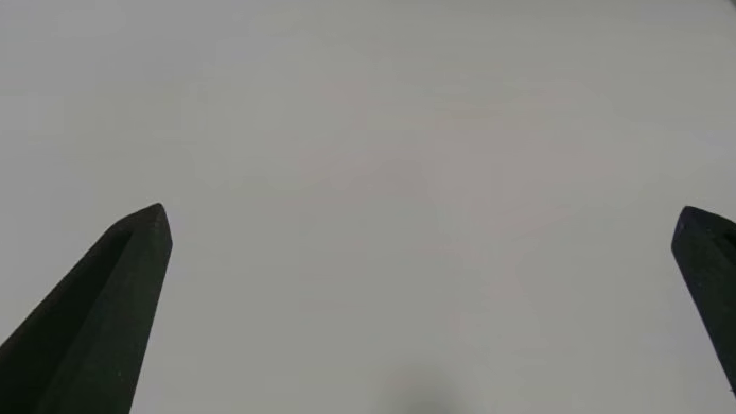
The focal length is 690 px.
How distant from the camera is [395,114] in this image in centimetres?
30.4

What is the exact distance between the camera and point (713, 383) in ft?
0.64

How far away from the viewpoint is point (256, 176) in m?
0.27

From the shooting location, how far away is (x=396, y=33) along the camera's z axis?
0.36 metres

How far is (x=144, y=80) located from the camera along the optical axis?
13.08 inches

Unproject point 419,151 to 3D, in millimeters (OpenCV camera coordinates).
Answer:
(21, -23, 282)

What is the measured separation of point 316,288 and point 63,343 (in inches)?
5.76

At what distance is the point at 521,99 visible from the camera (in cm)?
30.8

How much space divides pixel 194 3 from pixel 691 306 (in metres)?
0.30

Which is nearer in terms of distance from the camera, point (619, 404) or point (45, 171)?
point (619, 404)

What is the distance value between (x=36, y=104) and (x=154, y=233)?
24.0 cm

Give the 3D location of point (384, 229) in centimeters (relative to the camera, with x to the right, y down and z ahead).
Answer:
(0.6, 0.8, 24.9)

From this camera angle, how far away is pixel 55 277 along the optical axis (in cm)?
23.7

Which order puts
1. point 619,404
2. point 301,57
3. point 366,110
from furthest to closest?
point 301,57
point 366,110
point 619,404

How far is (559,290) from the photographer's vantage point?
0.23 metres

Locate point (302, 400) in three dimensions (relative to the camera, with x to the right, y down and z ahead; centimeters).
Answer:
(-1.9, 5.7, 19.8)

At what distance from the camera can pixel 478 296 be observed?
22.4 cm

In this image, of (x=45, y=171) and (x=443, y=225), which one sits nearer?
(x=443, y=225)

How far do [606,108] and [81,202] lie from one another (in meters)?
0.22

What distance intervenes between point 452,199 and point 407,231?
0.080ft

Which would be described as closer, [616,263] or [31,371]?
[31,371]

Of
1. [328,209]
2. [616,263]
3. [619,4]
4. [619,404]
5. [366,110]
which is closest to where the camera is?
[619,404]

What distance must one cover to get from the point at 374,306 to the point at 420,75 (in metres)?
0.14
